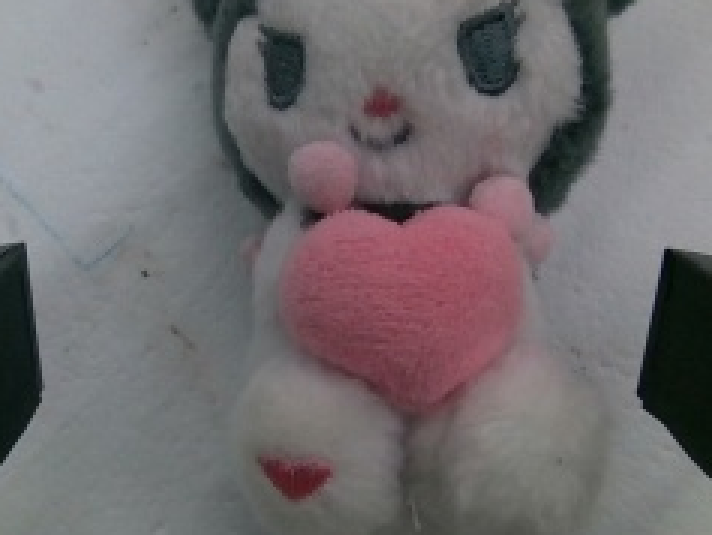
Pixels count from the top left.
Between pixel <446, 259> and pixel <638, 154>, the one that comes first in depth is pixel <446, 259>.
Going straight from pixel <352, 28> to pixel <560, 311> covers 7.2 centimetres.
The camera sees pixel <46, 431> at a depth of 12.3 centimetres.
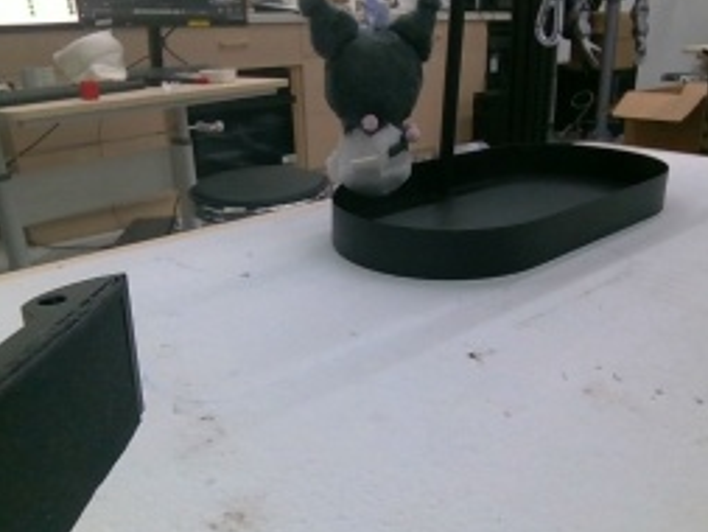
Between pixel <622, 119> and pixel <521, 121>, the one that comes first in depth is pixel <622, 119>.
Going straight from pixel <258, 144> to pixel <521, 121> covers 119.0 centimetres.
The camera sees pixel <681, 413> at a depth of 21.7 centimetres.
